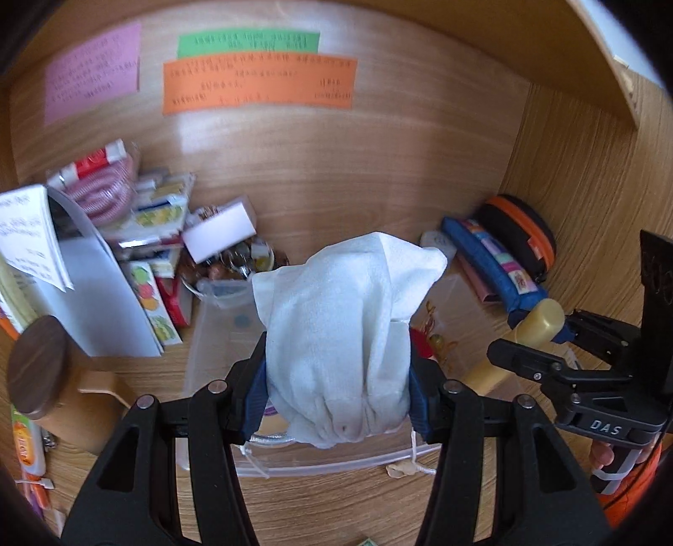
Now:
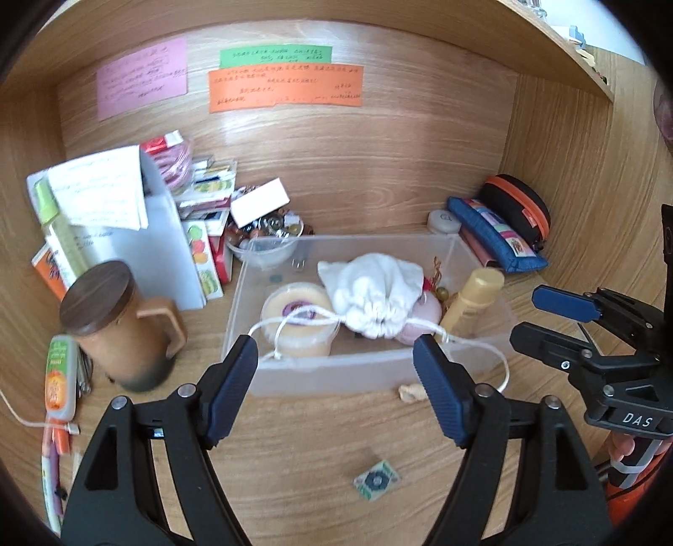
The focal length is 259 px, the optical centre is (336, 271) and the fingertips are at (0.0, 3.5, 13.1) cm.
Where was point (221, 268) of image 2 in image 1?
[176, 313]
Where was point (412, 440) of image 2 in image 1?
[399, 515]
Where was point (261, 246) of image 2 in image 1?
[220, 290]
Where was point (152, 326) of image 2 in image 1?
[99, 397]
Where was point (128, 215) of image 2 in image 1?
[49, 271]
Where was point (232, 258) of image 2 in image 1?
[191, 297]
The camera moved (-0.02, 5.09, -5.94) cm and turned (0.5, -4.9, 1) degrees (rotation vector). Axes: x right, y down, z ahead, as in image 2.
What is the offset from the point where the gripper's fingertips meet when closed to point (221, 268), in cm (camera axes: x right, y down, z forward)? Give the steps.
Match in image 1: (176, 313)
Lens distortion: too large to triangulate
Depth by eye ≈ 29.6 cm
Right of the camera ≈ -14.2 cm
Down from the camera ≈ -0.4 cm
Offset = (right, down, depth) - fingertips = (-14.2, -0.4, 29.6) - (0.0, 3.5, 13.1) = (-14.2, -3.9, 16.5) cm
Would the fingertips close on that exact spot? no
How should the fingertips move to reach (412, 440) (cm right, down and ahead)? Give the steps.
Match in image 1: (399, 515)
Lens distortion: too large to triangulate
Depth by eye ≈ 18.8 cm
Right of the camera ≈ 6.8 cm
Down from the camera ≈ 15.1 cm
Offset = (right, down, depth) - fingertips = (6.8, 15.1, 18.8) - (0.0, 3.5, 13.1) = (6.8, 11.6, 5.7) cm
Would the fingertips close on that exact spot? no
